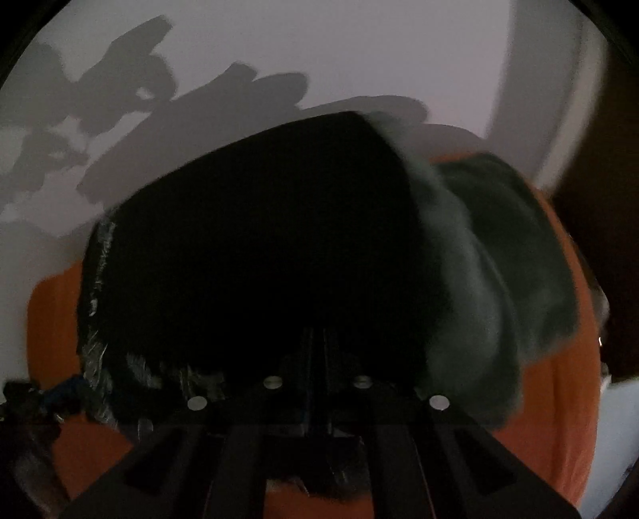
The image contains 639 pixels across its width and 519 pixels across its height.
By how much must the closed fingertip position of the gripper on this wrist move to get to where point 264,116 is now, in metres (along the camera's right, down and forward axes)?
(-0.092, -0.291, 0.219)

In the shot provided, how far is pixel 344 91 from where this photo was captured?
12.17 inches

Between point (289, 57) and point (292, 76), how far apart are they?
0.035 m

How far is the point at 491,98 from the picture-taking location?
0.269 m

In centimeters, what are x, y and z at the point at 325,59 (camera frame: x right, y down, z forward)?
(1.0, -30.0, 25.7)

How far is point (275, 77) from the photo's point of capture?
0.930 feet

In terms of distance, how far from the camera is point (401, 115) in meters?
0.341

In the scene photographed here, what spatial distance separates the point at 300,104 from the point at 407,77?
17.7 cm

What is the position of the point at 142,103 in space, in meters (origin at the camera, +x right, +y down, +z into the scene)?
(-0.300, -0.282, 0.264)

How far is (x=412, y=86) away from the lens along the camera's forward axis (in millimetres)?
288

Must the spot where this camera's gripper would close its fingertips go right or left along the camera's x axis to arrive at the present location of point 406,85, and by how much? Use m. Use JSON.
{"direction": "right", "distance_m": 0.137}

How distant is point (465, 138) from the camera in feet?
1.199

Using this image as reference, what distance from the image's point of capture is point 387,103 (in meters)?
0.324

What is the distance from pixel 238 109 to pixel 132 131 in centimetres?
22.2

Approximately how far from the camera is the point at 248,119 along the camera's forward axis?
0.352 m

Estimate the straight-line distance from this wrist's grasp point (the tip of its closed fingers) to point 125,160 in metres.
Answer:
0.549

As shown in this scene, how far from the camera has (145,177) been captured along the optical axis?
42.4 centimetres

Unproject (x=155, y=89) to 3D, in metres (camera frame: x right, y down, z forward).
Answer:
(-0.263, -0.289, 0.249)

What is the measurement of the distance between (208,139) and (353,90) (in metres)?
0.268

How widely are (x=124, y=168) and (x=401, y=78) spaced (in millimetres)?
573

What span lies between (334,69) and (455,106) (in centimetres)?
21.8
